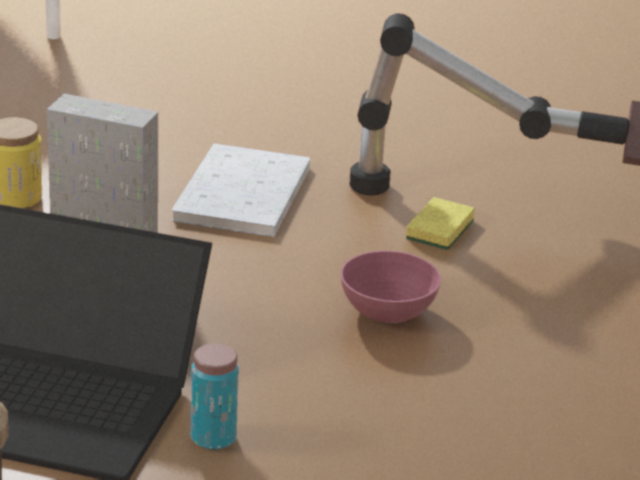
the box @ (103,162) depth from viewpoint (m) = 2.8
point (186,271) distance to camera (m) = 2.5
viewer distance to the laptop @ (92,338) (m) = 2.5
